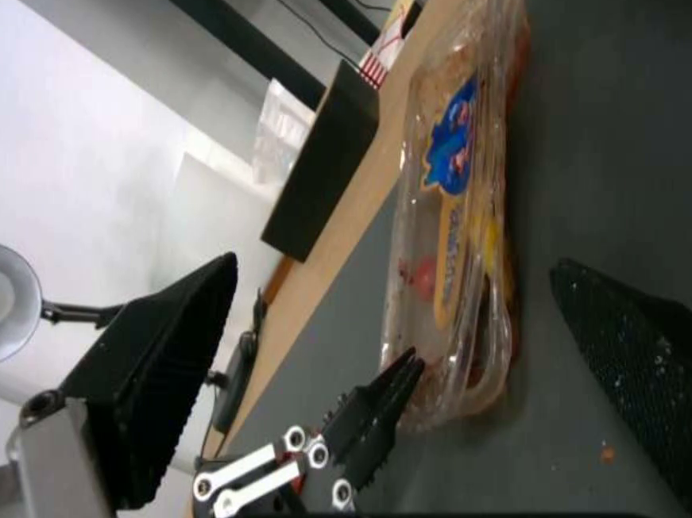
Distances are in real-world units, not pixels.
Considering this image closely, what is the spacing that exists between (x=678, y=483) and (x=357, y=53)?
1200mm

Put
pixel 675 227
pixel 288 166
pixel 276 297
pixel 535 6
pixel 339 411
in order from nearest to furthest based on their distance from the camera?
pixel 675 227 < pixel 339 411 < pixel 535 6 < pixel 288 166 < pixel 276 297

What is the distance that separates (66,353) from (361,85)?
3.060ft

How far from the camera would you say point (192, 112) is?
684mm

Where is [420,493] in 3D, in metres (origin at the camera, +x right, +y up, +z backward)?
(0.041, -0.095, -0.209)

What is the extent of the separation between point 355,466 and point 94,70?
668 millimetres

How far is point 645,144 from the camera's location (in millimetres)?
158

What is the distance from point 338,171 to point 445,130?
1.069ft

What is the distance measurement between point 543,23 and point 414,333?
18.5 centimetres

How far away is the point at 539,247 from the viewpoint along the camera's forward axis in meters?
0.193

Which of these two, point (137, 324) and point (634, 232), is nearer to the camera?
point (137, 324)

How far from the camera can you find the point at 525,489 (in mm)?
154

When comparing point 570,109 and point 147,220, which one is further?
point 147,220

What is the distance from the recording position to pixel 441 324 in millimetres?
212

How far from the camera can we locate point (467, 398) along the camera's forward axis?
0.592 ft

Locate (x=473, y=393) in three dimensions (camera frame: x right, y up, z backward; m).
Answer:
(0.059, -0.047, -0.178)

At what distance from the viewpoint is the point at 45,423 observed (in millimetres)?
69

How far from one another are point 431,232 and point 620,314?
6.21 inches

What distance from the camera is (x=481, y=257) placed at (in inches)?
7.36

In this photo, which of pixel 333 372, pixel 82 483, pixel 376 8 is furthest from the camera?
pixel 376 8

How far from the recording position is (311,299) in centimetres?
54.0

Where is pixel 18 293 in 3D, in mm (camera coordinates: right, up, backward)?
(-428, -34, -520)

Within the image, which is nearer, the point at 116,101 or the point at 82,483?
the point at 82,483
